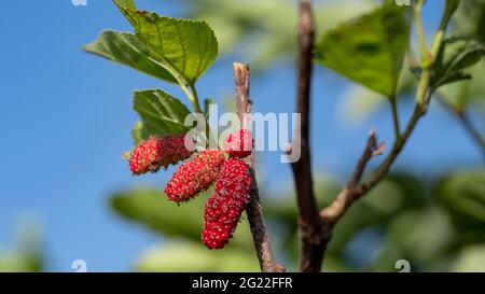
Operator: What distance separates the serrated green leaf @ column 128, row 53 from the camera?
Robot: 35.5 centimetres
Operator: Give me the direct distance from the mulberry cluster @ column 204, row 178 to the thick brown branch @ column 250, row 159.
Robot: 1.3 centimetres
Operator: Is the mulberry cluster @ column 204, row 178 in excess of 10 centimetres from the lens?
Robot: yes
Operator: Quick sanity check: the thick brown branch @ column 250, row 159 more than 14 centimetres out from the camera?
Robot: yes
